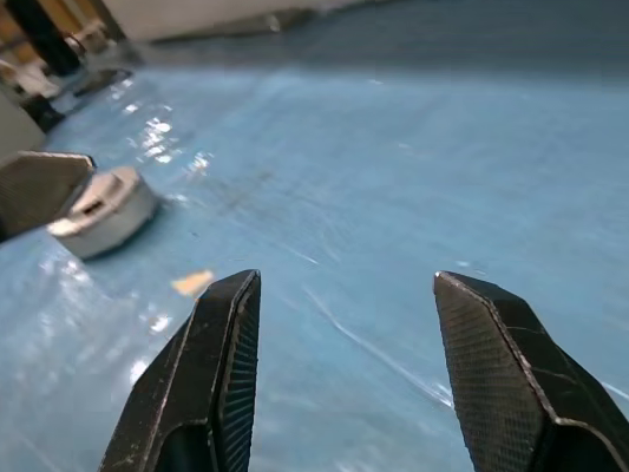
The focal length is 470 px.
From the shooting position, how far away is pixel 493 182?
287 mm

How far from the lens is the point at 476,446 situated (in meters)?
0.082

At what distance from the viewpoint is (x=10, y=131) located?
79.3 cm

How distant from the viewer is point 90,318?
0.341 meters

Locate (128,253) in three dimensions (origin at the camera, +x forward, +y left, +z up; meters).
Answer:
(0.393, 0.160, -0.015)

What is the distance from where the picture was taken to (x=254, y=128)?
491 millimetres

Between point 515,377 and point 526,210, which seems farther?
point 526,210

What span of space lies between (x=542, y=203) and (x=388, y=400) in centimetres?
14.0

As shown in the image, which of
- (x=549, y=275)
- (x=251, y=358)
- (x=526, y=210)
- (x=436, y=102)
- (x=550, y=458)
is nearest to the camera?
(x=550, y=458)

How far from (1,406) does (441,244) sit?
1.009 feet

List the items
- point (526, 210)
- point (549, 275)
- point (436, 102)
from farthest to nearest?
point (436, 102) → point (526, 210) → point (549, 275)

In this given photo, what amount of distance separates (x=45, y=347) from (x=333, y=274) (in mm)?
227

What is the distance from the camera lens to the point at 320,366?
9.10 inches

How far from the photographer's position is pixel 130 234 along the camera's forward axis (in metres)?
0.415

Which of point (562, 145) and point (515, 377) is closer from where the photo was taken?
point (515, 377)

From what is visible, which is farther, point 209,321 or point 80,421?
point 80,421

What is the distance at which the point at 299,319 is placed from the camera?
0.260 m

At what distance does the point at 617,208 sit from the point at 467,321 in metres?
0.197

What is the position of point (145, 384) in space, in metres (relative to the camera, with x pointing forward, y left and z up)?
(0.068, 0.025, -0.022)

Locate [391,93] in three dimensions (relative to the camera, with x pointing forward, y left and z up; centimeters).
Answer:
(43.0, -6.9, 12.9)

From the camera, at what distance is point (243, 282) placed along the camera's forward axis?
3.55 inches

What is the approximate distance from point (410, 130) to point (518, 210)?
0.132m

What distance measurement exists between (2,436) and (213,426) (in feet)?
0.999
